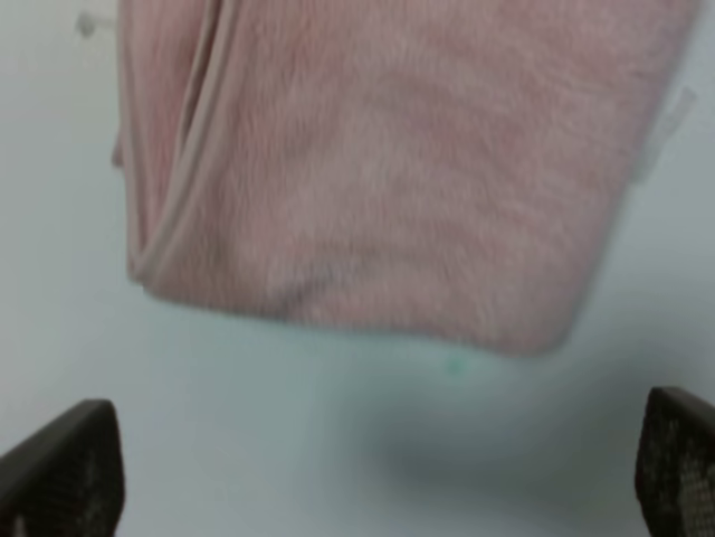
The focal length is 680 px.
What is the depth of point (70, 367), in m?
0.278
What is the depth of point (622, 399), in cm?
31.4
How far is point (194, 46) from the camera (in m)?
0.225
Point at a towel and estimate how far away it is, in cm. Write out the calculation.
Position in the image: (272, 215)
Edges: (125, 177), (629, 177)
Span in pixels = 629 - 125 = 504 px
Physical span ≈ 19.2 cm
Depth = focal length * physical span / span in pixels = 680 * 19.2 / 504 = 25.9 cm
